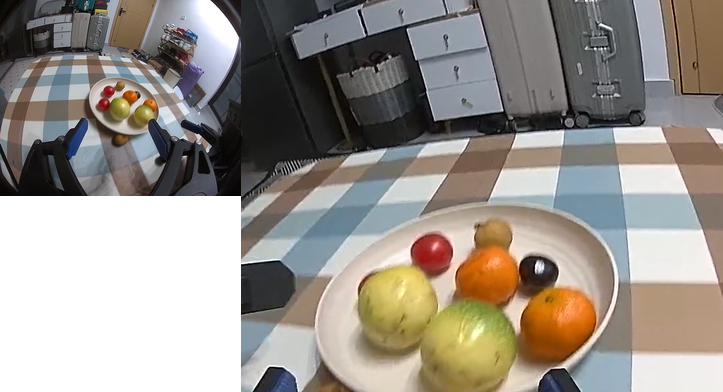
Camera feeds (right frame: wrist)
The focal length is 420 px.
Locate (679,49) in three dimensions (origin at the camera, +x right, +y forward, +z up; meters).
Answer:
(1.210, 2.259, 0.920)

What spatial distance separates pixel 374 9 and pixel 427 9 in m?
0.283

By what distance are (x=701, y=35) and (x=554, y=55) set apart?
1.088 metres

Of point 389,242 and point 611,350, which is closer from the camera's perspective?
point 611,350

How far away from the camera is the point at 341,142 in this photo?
254.9 centimetres

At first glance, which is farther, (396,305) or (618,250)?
(618,250)

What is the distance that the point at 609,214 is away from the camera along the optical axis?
388 mm

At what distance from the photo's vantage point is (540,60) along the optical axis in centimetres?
196.3

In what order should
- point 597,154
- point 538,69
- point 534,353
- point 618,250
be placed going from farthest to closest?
point 538,69, point 597,154, point 618,250, point 534,353

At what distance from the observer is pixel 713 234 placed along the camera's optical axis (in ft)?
1.084

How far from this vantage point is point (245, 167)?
2.774m

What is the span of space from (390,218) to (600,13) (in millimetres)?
1705

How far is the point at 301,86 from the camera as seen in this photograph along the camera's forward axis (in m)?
2.288

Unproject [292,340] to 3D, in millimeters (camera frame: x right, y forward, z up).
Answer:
(-152, 298, -114)

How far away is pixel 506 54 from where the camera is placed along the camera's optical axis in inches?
78.28

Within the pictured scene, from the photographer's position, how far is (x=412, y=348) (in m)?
0.267

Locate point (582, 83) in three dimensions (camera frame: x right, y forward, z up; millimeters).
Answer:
(492, 1963, 556)

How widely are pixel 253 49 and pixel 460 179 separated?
90.04 inches

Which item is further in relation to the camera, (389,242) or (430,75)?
(430,75)

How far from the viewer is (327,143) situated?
249.1 centimetres

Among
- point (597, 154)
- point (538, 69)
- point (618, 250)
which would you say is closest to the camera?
point (618, 250)

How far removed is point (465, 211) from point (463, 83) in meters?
1.838

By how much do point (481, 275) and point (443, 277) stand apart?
0.067 metres
